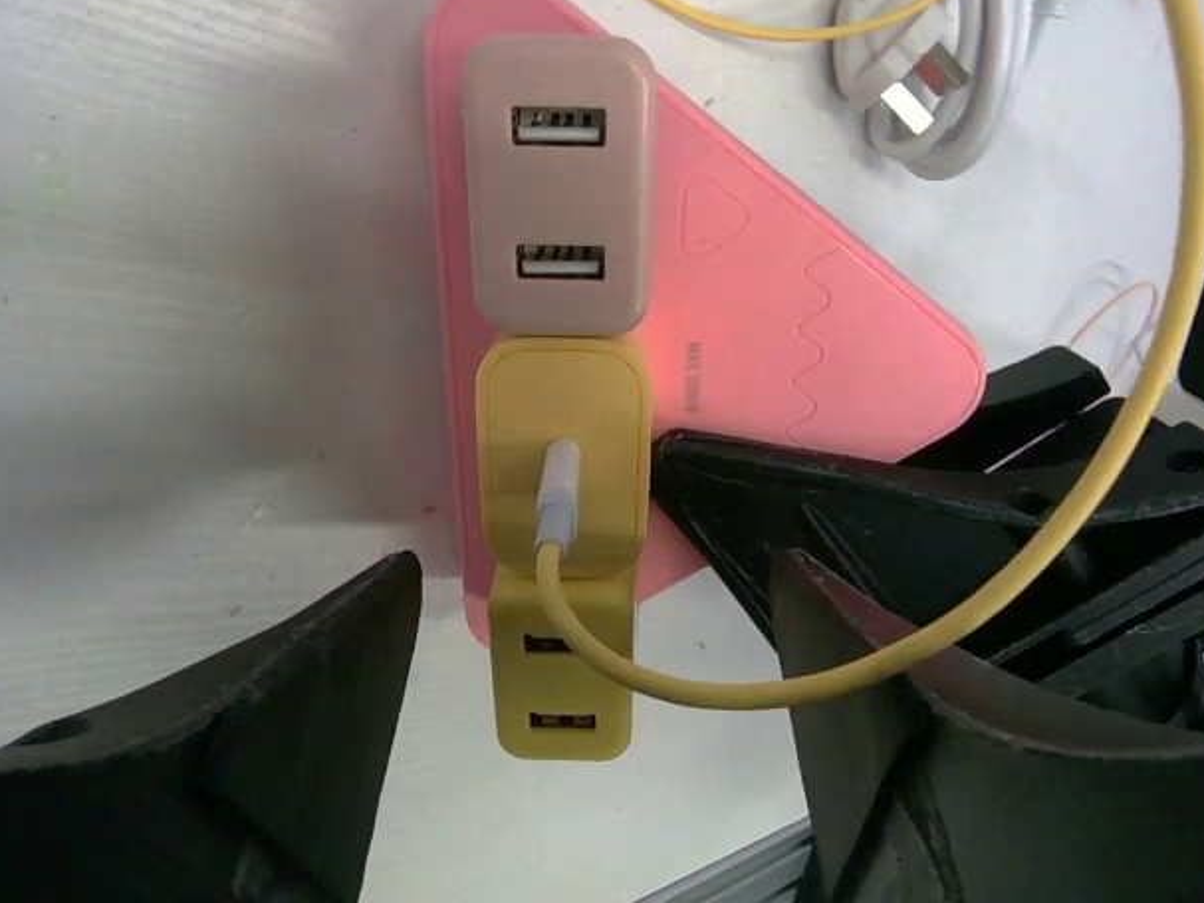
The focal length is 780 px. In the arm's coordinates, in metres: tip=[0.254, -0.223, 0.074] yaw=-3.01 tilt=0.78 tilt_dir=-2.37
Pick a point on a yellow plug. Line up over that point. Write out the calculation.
Yellow plug: at (544, 387)
Going straight down, the gripper lands at: (596, 560)
Error right in the picture ~ -0.015 m
Error up in the picture ~ 0.041 m
Picture right, in the arm's axes = (cos(yaw), sin(yaw)) = (cos(-3.01), sin(-3.01)) = (-0.991, -0.131)
Picture up, in the arm's axes = (-sin(yaw), cos(yaw)) = (0.131, -0.991)
Move = error right * picture right + error up * picture up = -0.015 * (-0.991, -0.131) + 0.041 * (0.131, -0.991) = (0.020, -0.039) m
New position = tip + move = (0.254, -0.223) + (0.020, -0.039) = (0.274, -0.262) m
Distance to move = sqrt(0.020**2 + (-0.039)**2) = 0.044 m
Lined up to begin with (within 0.02 m)? 0.044 >= 0.02, so no
